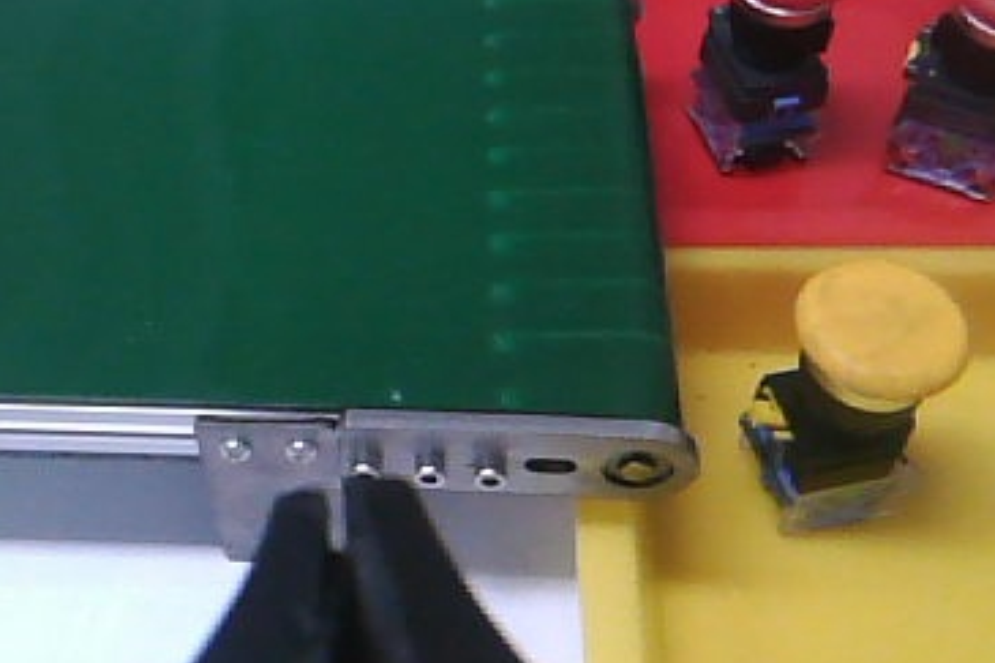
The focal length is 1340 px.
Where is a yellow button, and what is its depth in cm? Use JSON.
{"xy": [881, 331], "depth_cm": 30.6}
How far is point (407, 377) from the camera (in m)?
0.31
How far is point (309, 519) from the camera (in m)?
0.10
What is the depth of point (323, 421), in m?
0.31
